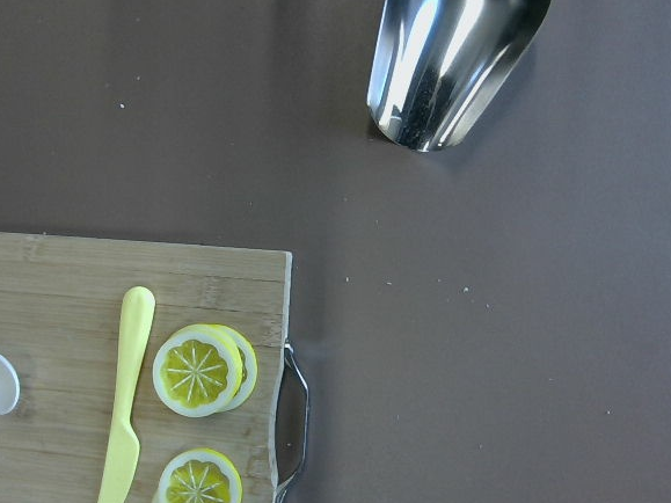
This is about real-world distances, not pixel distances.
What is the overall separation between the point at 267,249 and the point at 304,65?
0.433 ft

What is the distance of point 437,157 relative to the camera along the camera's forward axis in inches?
14.43

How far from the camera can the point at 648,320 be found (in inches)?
13.96

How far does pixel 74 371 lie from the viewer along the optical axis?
376 millimetres

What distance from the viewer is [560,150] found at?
358 millimetres

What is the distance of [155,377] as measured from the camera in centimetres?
35.7

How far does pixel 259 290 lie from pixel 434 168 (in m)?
0.145

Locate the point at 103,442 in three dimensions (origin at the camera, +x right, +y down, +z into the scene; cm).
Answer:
(-16.3, 13.4, 37.5)

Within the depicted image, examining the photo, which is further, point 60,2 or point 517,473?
point 60,2

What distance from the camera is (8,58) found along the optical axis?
0.396 m

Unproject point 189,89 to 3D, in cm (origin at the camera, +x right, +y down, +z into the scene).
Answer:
(-10.5, -11.6, 38.3)

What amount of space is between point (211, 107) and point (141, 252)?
0.374 ft

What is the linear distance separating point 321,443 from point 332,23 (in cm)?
29.3

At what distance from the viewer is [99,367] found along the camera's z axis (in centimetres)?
37.4

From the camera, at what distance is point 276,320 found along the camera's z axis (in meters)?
0.362

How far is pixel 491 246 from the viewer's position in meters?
0.364

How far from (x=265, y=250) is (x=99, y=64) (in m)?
0.188

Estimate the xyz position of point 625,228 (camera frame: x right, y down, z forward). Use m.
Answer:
(0.191, -0.015, 0.355)

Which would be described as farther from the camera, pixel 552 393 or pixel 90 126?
pixel 90 126

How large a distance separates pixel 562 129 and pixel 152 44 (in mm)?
293
